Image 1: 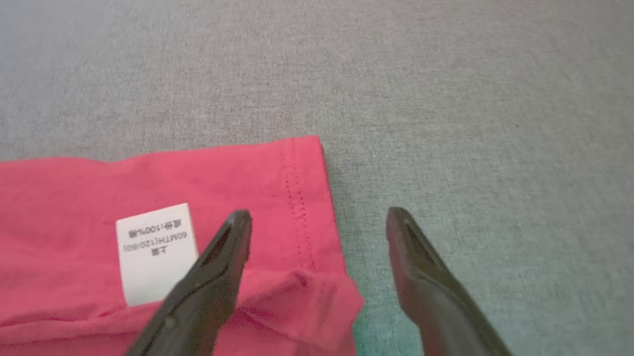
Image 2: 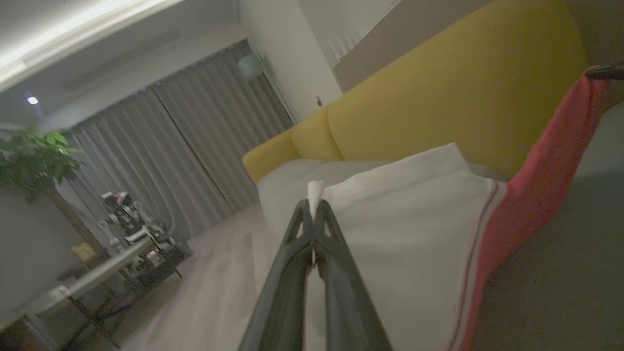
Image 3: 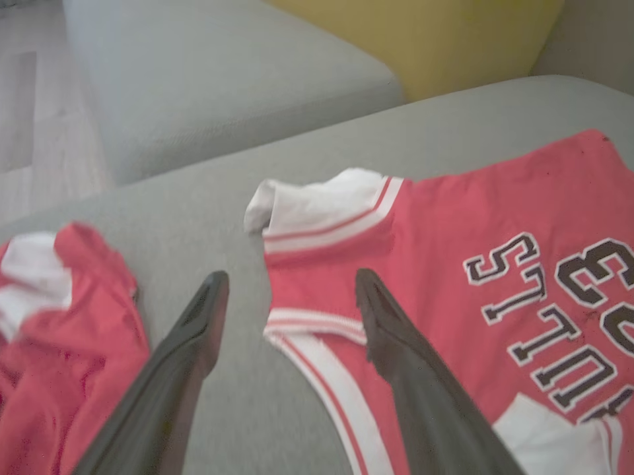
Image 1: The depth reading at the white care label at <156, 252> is fifteen centimetres.
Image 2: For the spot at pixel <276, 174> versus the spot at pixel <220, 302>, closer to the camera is the spot at pixel <220, 302>.
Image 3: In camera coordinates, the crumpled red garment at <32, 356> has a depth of eighteen centimetres.
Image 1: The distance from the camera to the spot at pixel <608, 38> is twenty-one centimetres.
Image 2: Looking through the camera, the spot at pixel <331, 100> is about two hundred centimetres away.
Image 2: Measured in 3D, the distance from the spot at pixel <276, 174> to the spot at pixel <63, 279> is one hundred ninety-seven centimetres.
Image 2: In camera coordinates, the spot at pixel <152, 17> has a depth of two hundred forty-five centimetres.
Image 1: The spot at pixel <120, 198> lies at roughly sixteen centimetres from the camera.
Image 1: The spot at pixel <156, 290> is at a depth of fourteen centimetres.
